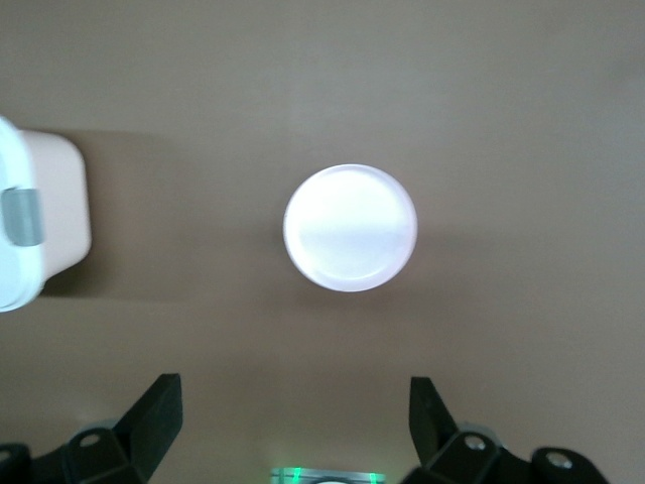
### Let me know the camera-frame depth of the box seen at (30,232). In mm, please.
about 441mm

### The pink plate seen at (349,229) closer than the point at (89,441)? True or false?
false

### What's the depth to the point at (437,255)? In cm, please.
about 57.6cm

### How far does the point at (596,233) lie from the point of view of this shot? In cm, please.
about 55.6cm

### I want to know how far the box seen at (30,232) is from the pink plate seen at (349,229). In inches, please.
about 15.5in

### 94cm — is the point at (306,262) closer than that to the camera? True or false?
true

